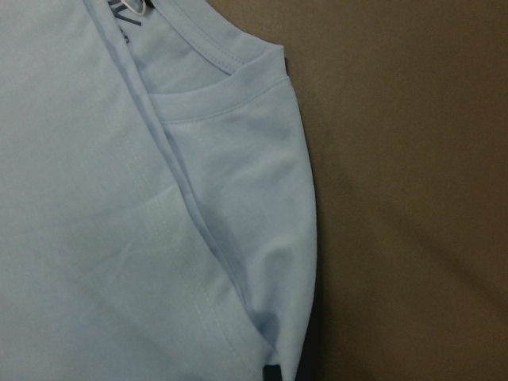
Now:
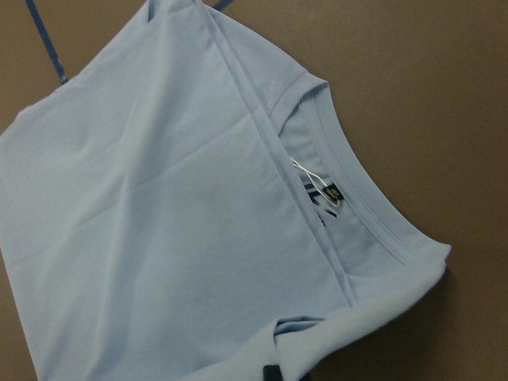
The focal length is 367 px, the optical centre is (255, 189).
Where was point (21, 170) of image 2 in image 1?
out of view
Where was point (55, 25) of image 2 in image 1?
out of view
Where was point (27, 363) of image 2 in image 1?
out of view
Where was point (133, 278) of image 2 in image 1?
out of view
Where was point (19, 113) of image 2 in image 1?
out of view
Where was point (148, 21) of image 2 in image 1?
out of view
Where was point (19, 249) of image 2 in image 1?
out of view
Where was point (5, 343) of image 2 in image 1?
out of view
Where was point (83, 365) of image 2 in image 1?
out of view
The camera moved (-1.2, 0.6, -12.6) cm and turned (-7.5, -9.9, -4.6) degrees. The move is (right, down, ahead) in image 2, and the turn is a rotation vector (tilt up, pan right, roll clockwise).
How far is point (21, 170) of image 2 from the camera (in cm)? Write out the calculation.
Same point in image 1: out of view, so can't triangulate
Depth ≈ 40.8 cm
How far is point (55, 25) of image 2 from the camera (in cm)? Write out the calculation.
Same point in image 1: out of view, so can't triangulate
Depth ≈ 42.2 cm
